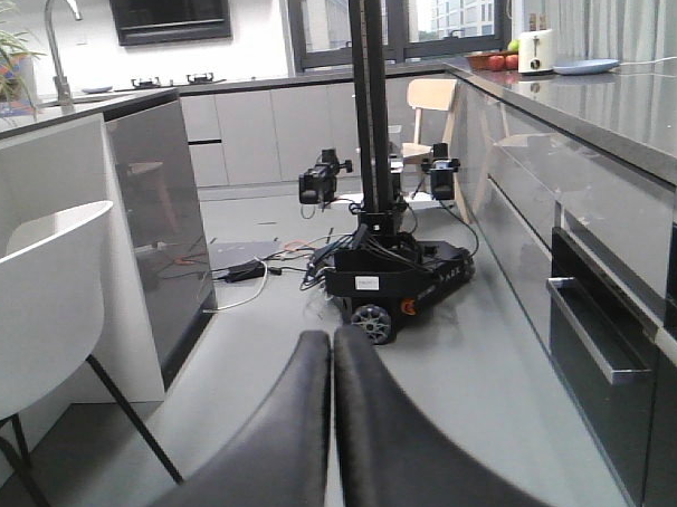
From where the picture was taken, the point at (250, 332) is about 2.16 m away.
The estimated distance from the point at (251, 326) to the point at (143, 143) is 0.84 m.
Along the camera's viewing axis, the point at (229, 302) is 2.43 m out.
